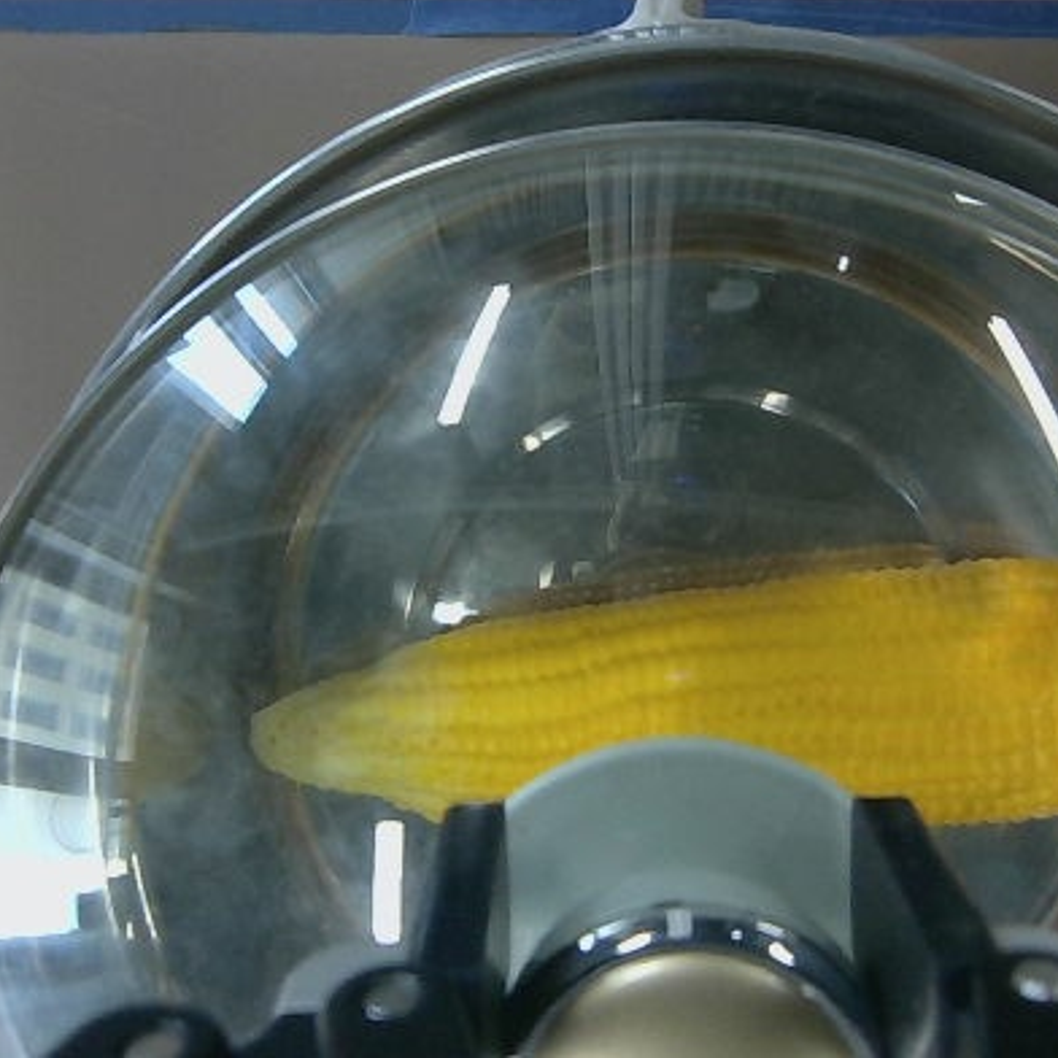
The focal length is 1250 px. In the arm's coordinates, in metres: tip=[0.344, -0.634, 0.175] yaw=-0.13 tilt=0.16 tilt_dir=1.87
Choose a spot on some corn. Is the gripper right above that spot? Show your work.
Corn: pixel (983, 692)
Going straight down, the gripper lands at: (678, 870)
Offset right in the image ≈ 0.056 m
Offset up in the image ≈ 0.009 m
Image right, in the arm's axes = (cos(yaw), sin(yaw)) = (cos(-0.13), sin(-0.13)) = (0.992, -0.130)
Image up, in the arm's axes = (-sin(yaw), cos(yaw)) = (0.130, 0.992)
Move = offset right · image right + offset up · image up = 0.056 · (0.992, -0.130) + 0.009 · (0.130, 0.992) = (0.057, 0.002) m
Goal = tip + move = (0.344, -0.634) + (0.057, 0.002) = (0.401, -0.632) m
Length of the move = √(0.057² + 0.002²) = 0.057 m
Lined up (within 0.02 m)? 0.057 ≥ 0.02, so no
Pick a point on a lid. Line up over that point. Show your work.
Lid: pixel (573, 368)
Going straight down, the gripper lands at: (678, 870)
Offset right in the image ≈ -0.021 m
Offset up in the image ≈ 0.074 m
Image right, in the arm's axes = (cos(yaw), sin(yaw)) = (cos(-0.13), sin(-0.13)) = (0.992, -0.130)
Image up, in the arm's axes = (-sin(yaw), cos(yaw)) = (0.130, 0.992)
Move = offset right · image right + offset up · image up = -0.021 · (0.992, -0.130) + 0.074 · (0.130, 0.992) = (-0.011, 0.076) m
Goal = tip + move = (0.344, -0.634) + (-0.011, 0.076) = (0.333, -0.558) m
Length of the move = √((-0.011)² + 0.076²) = 0.077 m
Lined up before moving (within 0.02 m)? 0.077 ≥ 0.02, so no
